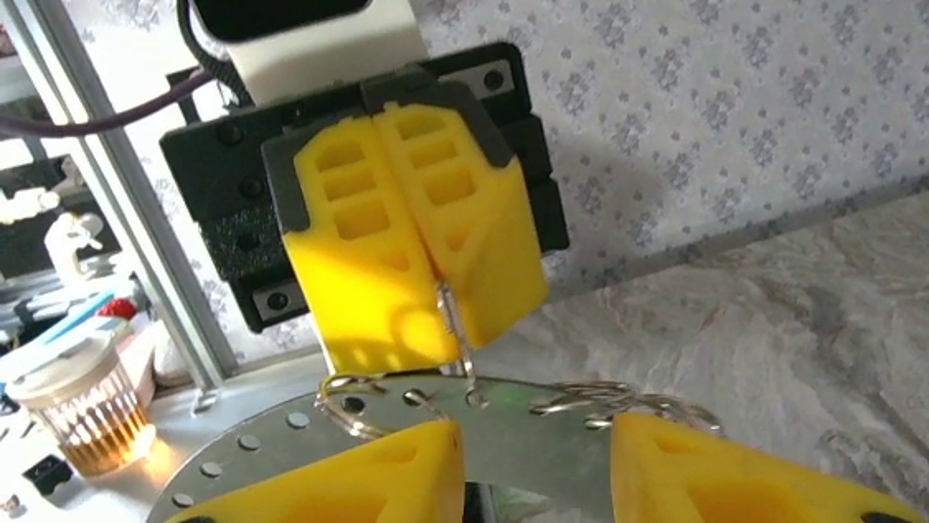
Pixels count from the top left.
Please estimate the fingertips' distance from the round perforated plate near 548,456. Roughly is fine. Looks like 2 cm.
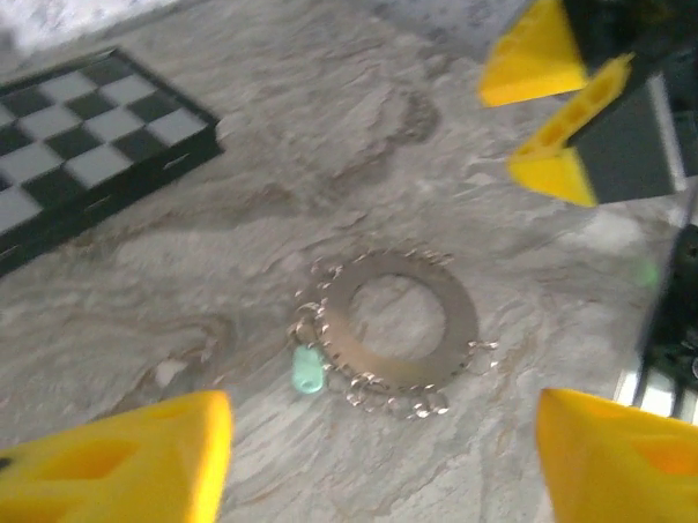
Please estimate the fingertips' distance from the pale teal key near 306,358. Roughly is fine. Looks like 26 cm.
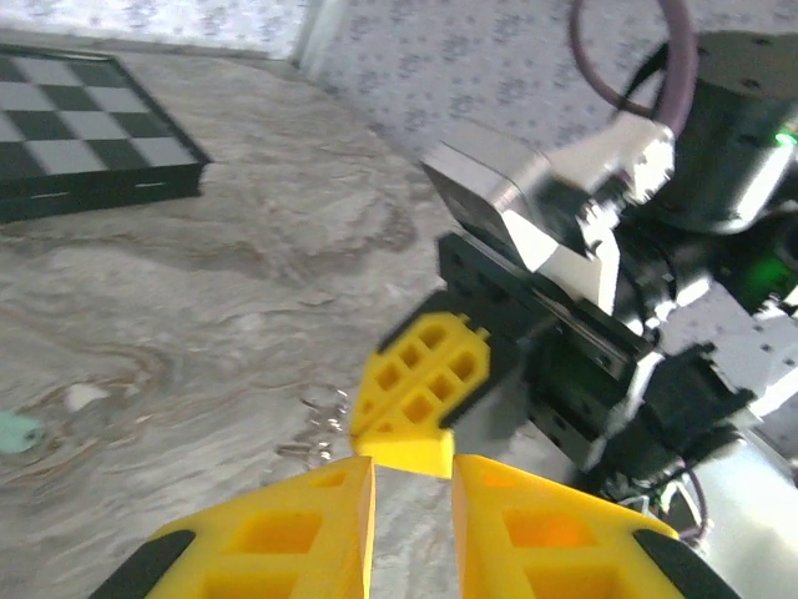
Please estimate the fingertips' distance from the checkerboard near 87,140. Roughly is fine. Looks like 44 cm.
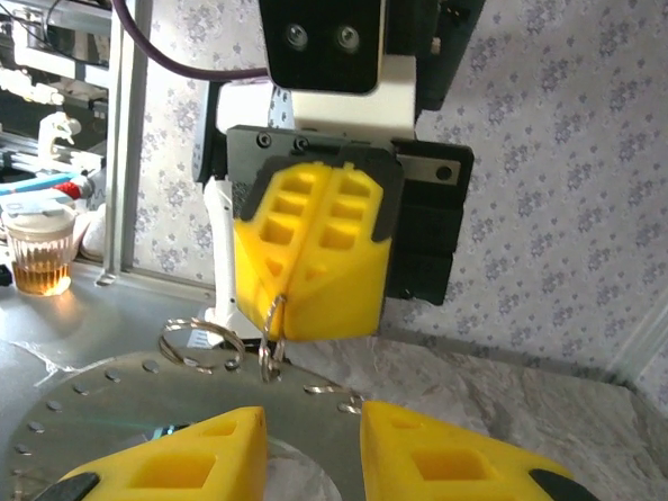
Please estimate the fingertips' distance from the round perforated plate near 107,410. Roughly is fine. Looks like 6 cm.
